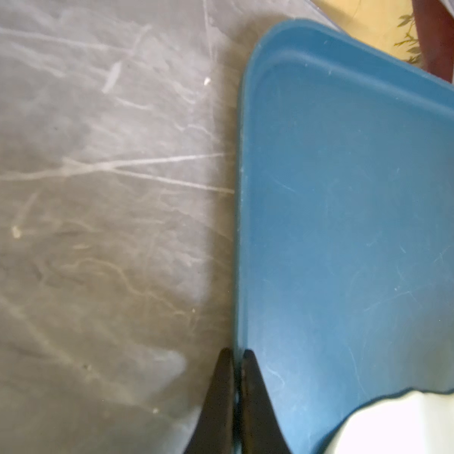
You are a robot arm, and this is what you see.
Whether the blue tray seen at column 378, row 197 is to the gripper's right.
yep
If the end effector travels 4.5 cm straight along where it's pointed, does it stop short of the blue tray seen at column 378, row 197?
yep
